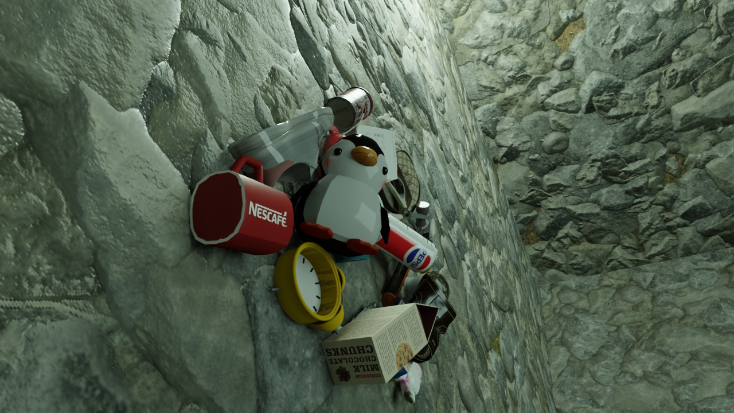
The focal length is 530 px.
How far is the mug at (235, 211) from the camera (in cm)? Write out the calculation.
Opposite edges: (189, 206), (292, 206)
Physical span across the line of sight ≈ 12.3 cm
Span in pixels = 292 - 189 = 103 px
Depth = focal length × physical span / span in pixels = 530 × 12.3 / 103 = 63.3 cm
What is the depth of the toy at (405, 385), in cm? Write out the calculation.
Opposite edges: (411, 362), (411, 403)
Physical span across the line of sight ≈ 7.9 cm
Span in pixels = 403 - 362 = 41 px
Depth = focal length × physical span / span in pixels = 530 × 7.9 / 41 = 102.1 cm
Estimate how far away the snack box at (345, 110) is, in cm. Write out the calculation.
Opposite edges: (333, 122), (373, 101)
Physical span across the line of sight ≈ 8.9 cm
Span in pixels = √((373 - 333)² + (122 - 101)²) = 45 px
Depth = focal length × physical span / span in pixels = 530 × 8.9 / 45 = 104.8 cm
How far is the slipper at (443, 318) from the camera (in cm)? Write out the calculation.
Opposite edges: (425, 273), (429, 360)
Physical span across the line of sight ≈ 16.8 cm
Span in pixels = √((429 - 425)² + (360 - 273)²) = 87 px
Depth = focal length × physical span / span in pixels = 530 × 16.8 / 87 = 102.3 cm
